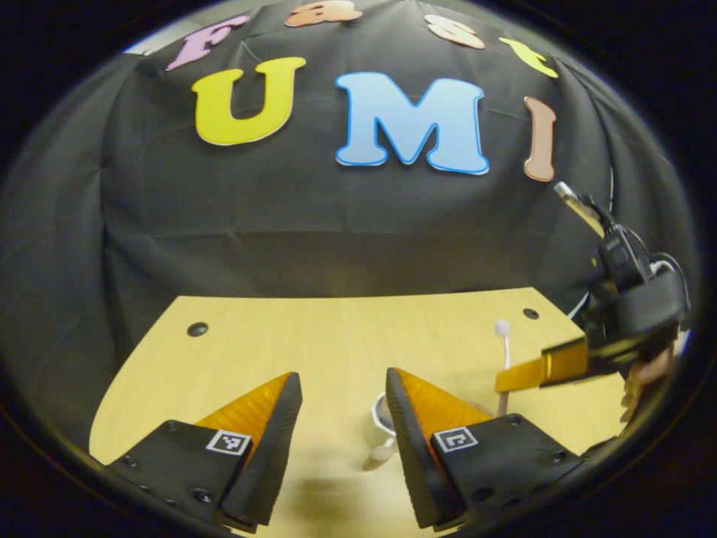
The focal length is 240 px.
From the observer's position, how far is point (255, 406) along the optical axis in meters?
0.088

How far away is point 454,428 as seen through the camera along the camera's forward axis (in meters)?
0.070

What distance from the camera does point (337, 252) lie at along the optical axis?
25.70 inches

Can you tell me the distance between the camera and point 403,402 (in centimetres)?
9.9

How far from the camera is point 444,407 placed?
0.089 m

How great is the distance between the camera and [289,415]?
92 millimetres

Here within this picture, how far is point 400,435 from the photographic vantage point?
82 mm

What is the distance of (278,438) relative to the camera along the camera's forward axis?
0.069 m
